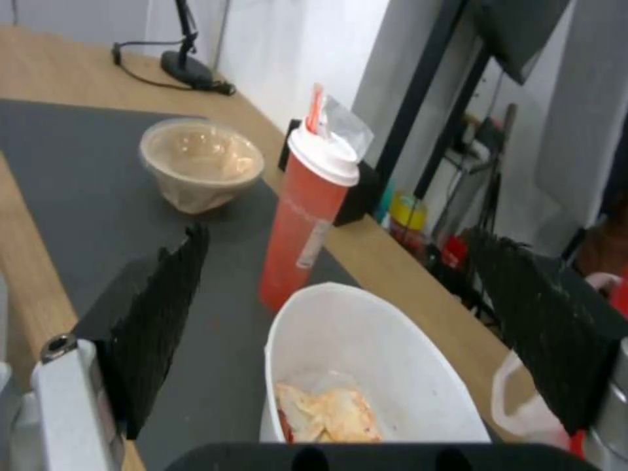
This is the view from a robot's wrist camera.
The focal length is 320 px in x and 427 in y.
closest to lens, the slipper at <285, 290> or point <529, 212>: not in the image
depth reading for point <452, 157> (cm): 165.8
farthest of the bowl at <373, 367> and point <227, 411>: bowl at <373, 367>
